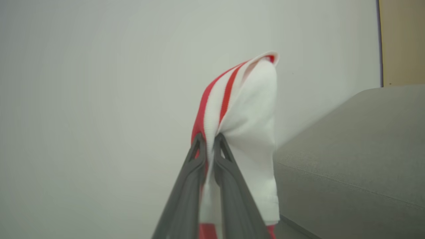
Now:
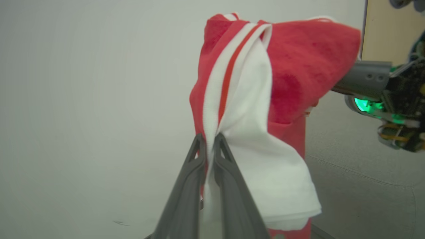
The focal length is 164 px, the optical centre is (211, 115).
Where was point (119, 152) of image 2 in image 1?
[147, 194]
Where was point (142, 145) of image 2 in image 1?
[169, 184]
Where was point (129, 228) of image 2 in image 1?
out of view
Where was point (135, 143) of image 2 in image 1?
[163, 183]
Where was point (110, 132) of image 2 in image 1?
[137, 173]
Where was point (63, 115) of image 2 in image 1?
[92, 161]
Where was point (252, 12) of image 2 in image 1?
[269, 38]
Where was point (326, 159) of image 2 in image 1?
[380, 192]
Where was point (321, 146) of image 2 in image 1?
[371, 177]
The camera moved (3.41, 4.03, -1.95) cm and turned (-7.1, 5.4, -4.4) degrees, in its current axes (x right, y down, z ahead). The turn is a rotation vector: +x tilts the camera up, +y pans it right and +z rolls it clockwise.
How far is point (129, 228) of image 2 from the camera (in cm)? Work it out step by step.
Match in image 1: out of view, so can't triangulate
Depth ≈ 55.8 cm
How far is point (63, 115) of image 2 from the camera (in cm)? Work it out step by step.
Match in image 1: (92, 161)
Lens distortion: too large to triangulate
Depth ≈ 39.5 cm
